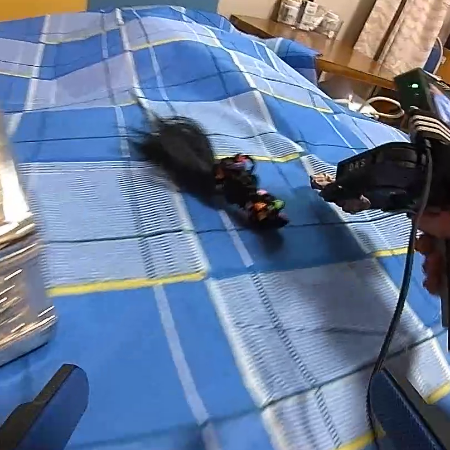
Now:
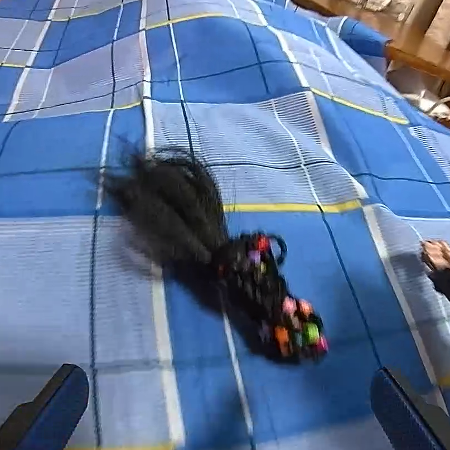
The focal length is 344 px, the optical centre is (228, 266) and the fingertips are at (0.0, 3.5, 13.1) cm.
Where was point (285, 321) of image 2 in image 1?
[260, 198]
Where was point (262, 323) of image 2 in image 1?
[246, 204]
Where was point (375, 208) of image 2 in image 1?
[309, 157]
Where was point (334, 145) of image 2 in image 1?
[277, 124]
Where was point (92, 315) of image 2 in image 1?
[137, 209]
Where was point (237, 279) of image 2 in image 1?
[231, 174]
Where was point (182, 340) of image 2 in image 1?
[198, 221]
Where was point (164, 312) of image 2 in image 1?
[183, 208]
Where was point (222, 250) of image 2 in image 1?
[218, 164]
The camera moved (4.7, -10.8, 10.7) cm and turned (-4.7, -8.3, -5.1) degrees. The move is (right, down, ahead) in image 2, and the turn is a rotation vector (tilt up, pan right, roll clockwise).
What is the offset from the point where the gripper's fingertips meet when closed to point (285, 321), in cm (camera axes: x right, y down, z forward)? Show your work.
Match in image 1: (260, 198)
Lens distortion: small
With the camera's turn undone = (260, 198) rotated by (4.7, 8.3, 5.1) degrees = (320, 171)
Disparity in y = 171 − 321 = -150 px
Pixels from centre = 171 − 266 = -95 px
Depth = (focal length × move down − pixels from centre × move ahead) ÷ disparity = (344 × (-10.8) − (-95) × 10.7) ÷ (-150) = (-3715.2 − (-1016.5)) ÷ (-150) = -2698.7 ÷ (-150) = 18.0 cm
Right of the camera = (x − centre x) × depth ÷ focal length = (285 − 228) × 18.0 ÷ 344 = 3.0 cm
Down from the camera = (y − centre y) × depth ÷ focal length = (321 − 266) × 18.0 ÷ 344 = 2.9 cm
From the fingertips = (right, down, depth) − fingertips = (3.0, 2.9, 18.0) − (0.0, 3.5, 13.1) = (3.0, -0.6, 4.9) cm
Between the fingers? no
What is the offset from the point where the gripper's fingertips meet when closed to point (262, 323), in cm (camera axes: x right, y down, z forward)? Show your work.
Match in image 1: (246, 204)
Lens distortion: small
With the camera's turn undone = (246, 204) rotated by (4.7, 8.3, 5.1) degrees = (304, 177)
Disparity in y = 177 − 323 = -146 px
Pixels from centre = 177 − 266 = -89 px
Depth = (focal length × move down − pixels from centre × move ahead) ÷ disparity = (344 × (-10.8) − (-89) × 10.7) ÷ (-146) = (-3715.2 − (-952.3)) ÷ (-146) = -2762.9 ÷ (-146) = 18.9 cm
Right of the camera = (x − centre x) × depth ÷ focal length = (262 − 228) × 18.9 ÷ 344 = 1.9 cm
Down from the camera = (y − centre y) × depth ÷ focal length = (323 − 266) × 18.9 ÷ 344 = 3.1 cm
From the fingertips = (right, down, depth) − fingertips = (1.9, 3.1, 18.9) − (0.0, 3.5, 13.1) = (1.9, -0.4, 5.8) cm
Between the fingers? no
